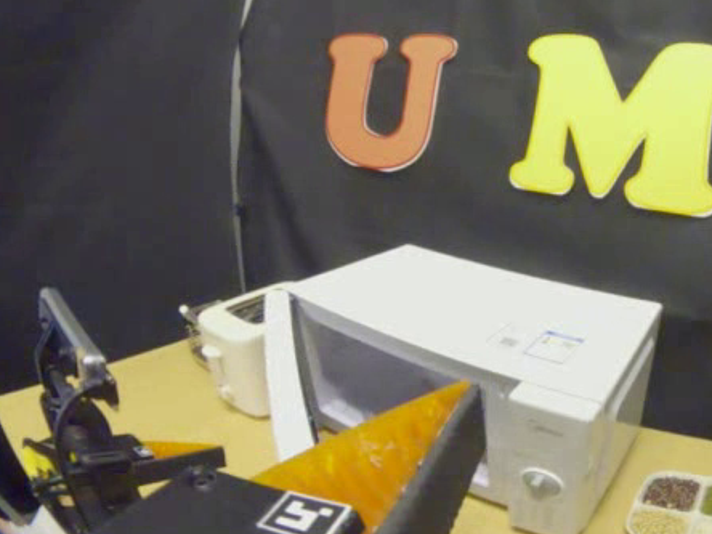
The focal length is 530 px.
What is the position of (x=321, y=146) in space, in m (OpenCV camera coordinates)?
(-0.091, -0.305, 1.180)

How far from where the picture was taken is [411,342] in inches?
20.98

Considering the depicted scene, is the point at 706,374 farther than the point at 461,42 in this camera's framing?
No

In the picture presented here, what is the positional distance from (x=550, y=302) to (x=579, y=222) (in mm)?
239

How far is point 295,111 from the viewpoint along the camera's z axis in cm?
122.5

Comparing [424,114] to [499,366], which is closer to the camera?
[499,366]

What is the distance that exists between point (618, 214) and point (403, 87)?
51.2 centimetres

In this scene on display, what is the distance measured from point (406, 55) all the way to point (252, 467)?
2.808 feet

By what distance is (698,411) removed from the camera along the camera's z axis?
2.314 ft

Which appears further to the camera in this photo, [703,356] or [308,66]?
[308,66]

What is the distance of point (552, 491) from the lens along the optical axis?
0.445 m

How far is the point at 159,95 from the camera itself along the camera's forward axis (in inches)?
40.02

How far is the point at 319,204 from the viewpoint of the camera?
1.221 metres

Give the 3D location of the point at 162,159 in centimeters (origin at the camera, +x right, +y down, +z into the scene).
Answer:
(-45.0, -23.2, 106.8)

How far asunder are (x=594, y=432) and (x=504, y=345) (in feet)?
0.483

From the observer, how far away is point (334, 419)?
2.342ft

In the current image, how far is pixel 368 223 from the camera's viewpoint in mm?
1117

